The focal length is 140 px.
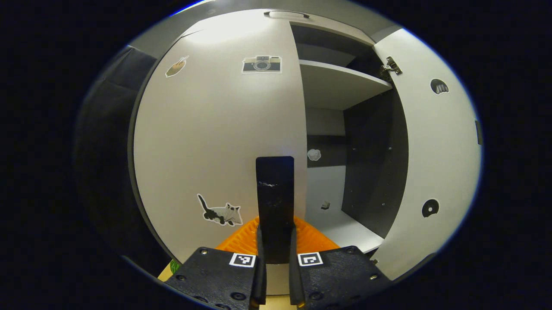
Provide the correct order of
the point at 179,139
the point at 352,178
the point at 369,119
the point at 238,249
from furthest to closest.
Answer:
the point at 352,178 → the point at 369,119 → the point at 179,139 → the point at 238,249

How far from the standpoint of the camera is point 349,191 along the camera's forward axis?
433 millimetres

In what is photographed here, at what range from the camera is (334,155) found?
0.459 meters

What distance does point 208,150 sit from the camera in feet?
0.445

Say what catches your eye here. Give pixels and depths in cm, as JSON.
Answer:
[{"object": "black bar handle", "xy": [274, 202], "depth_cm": 10.7}]

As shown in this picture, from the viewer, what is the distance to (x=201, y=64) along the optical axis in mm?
130

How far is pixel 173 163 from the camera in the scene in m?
0.132

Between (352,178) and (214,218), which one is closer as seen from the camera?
(214,218)

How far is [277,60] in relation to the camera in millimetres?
137

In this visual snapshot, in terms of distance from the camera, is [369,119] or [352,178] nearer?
[369,119]

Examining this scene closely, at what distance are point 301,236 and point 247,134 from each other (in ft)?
0.397

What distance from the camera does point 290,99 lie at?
139mm

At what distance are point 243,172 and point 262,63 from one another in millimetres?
154

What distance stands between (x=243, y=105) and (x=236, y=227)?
0.161 metres

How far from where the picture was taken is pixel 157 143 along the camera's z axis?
5.06 inches

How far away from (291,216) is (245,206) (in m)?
0.057

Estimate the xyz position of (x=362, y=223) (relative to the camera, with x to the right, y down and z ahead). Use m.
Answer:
(0.273, 0.237, 0.324)

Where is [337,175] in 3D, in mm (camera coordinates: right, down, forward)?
(223, 75, 466)
